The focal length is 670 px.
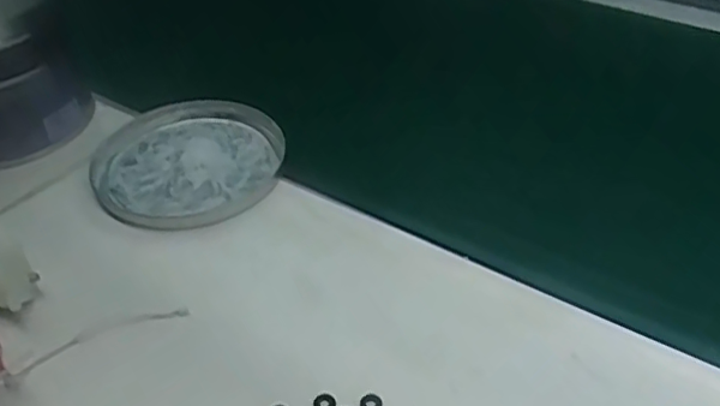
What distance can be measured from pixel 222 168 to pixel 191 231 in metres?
0.065

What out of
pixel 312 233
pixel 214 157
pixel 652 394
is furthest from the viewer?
pixel 214 157

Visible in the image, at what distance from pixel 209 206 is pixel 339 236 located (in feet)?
0.301

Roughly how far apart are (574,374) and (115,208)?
289 millimetres

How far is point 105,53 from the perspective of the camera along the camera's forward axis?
0.490 metres

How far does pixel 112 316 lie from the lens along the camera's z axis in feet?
1.195

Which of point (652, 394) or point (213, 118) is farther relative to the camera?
point (213, 118)

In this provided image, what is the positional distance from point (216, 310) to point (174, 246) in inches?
2.25

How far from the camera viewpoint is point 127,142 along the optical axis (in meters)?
0.486

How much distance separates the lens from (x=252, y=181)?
0.457m

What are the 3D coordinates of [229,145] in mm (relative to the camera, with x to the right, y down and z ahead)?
(-95, -41, 489)

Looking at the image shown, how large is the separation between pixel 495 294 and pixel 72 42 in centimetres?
30.2

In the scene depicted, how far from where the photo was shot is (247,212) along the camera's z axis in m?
0.434

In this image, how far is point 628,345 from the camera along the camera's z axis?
0.349 metres

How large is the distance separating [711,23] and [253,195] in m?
0.489

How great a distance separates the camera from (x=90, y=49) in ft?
1.493

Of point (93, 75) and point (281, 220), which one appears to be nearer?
point (281, 220)

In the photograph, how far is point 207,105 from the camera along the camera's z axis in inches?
19.83

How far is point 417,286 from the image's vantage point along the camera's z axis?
1.259ft

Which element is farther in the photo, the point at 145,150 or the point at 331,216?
the point at 145,150

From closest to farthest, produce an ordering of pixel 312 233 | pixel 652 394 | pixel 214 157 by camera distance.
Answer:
pixel 652 394, pixel 312 233, pixel 214 157

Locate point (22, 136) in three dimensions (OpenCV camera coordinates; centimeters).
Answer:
(-28.7, -5.7, 57.1)

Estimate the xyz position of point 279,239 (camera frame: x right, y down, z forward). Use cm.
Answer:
(-4.9, 2.2, 40.7)
